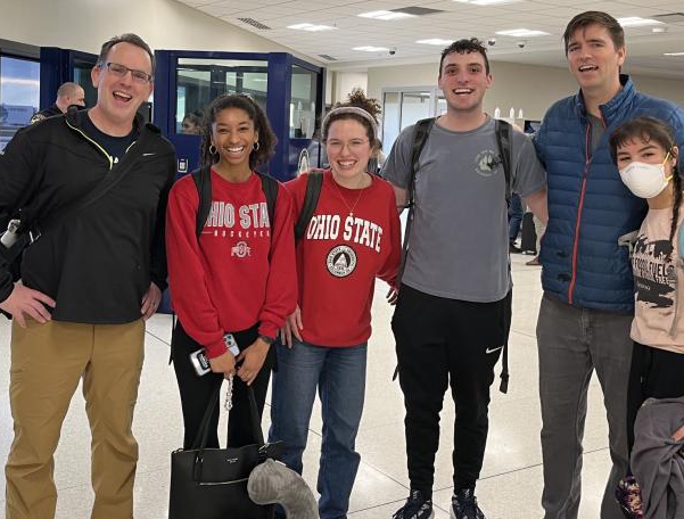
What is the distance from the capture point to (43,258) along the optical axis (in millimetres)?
2408

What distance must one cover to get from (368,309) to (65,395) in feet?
3.30

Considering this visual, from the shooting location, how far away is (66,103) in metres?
6.24

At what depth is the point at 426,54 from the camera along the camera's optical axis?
738 inches

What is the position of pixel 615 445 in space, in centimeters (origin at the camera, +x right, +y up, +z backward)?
(86, -59, -252)

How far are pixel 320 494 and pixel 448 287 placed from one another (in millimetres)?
968

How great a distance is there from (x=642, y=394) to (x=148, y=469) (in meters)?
2.19

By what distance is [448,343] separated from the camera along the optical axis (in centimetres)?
275

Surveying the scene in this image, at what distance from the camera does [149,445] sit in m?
3.81

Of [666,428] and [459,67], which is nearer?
[666,428]

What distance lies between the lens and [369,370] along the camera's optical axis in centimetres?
534

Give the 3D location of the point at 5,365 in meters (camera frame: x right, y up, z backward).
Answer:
(-2.09, -0.66, -5.07)

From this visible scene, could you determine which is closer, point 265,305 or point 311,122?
point 265,305

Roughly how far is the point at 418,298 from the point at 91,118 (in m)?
1.19

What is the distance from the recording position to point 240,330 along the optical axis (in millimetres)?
2517

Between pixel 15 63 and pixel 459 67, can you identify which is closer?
pixel 459 67

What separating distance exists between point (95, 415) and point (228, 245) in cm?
70

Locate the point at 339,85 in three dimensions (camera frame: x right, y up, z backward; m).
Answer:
(-0.06, 5.12, -23.73)

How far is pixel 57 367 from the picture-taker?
2439 millimetres

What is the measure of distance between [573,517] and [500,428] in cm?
150

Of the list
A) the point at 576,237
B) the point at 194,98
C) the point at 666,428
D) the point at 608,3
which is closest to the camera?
the point at 666,428

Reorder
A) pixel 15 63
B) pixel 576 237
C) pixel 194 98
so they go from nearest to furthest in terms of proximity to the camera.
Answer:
pixel 576 237 < pixel 194 98 < pixel 15 63

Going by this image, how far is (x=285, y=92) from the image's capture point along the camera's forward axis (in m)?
6.38
